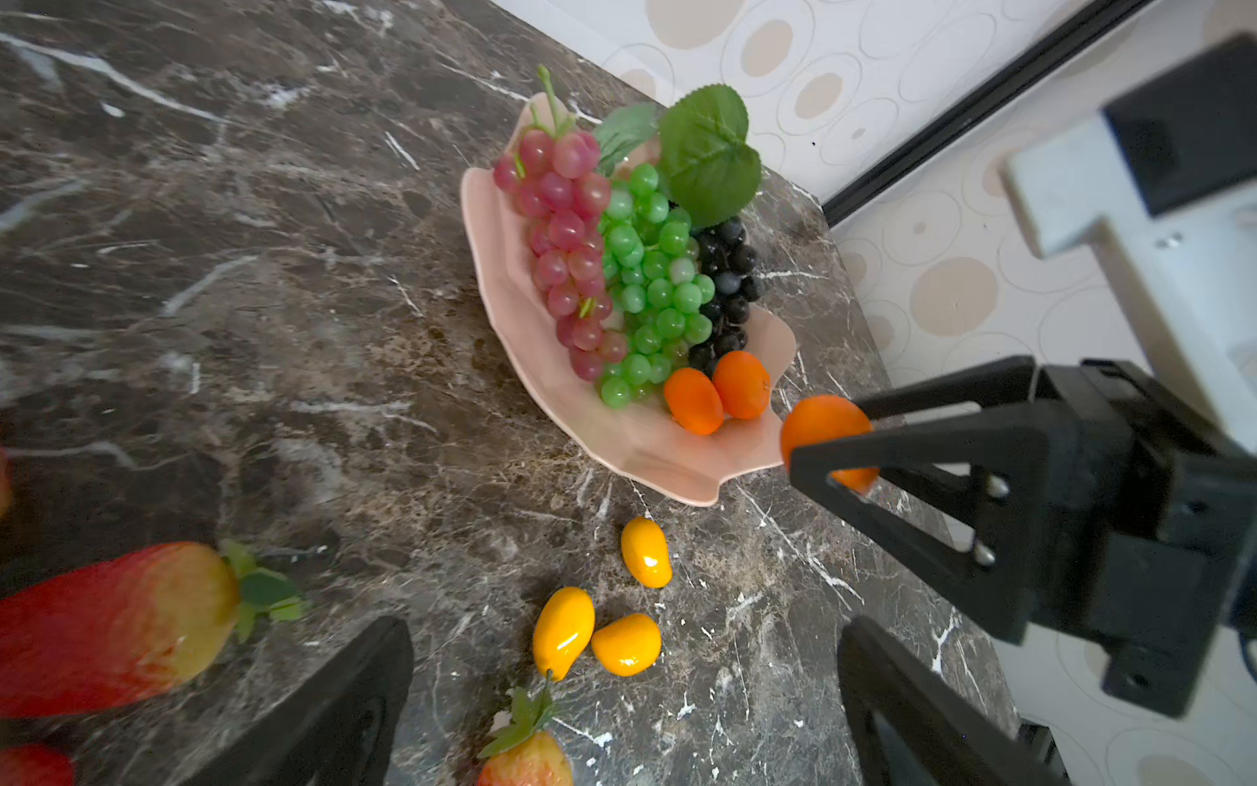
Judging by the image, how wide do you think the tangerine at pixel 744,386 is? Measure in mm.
Best guess: 35 millimetres.

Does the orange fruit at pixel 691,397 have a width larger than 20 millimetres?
yes

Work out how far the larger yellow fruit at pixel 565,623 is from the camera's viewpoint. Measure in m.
Roughly 0.21 metres from the viewpoint.

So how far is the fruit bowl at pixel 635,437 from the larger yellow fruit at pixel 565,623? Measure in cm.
11 centimetres

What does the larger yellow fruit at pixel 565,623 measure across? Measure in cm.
About 3 centimetres across.

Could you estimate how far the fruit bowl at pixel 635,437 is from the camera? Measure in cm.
It's about 27 centimetres away.

